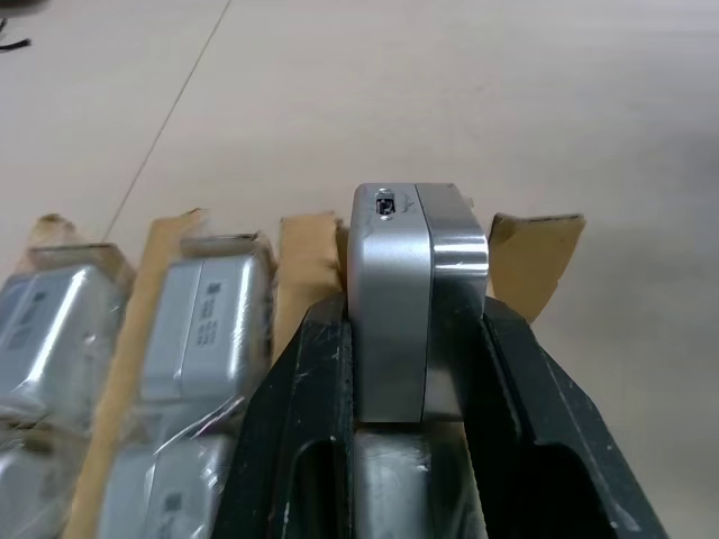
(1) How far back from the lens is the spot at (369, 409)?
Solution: 8.4 centimetres
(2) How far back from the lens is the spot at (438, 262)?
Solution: 7.4 centimetres
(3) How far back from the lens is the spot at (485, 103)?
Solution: 23.1 centimetres
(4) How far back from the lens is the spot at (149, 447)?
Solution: 9.2 centimetres
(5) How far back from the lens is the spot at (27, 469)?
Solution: 9.6 centimetres
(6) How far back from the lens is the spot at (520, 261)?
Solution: 12.9 centimetres
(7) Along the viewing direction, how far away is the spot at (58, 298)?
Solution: 11.8 centimetres
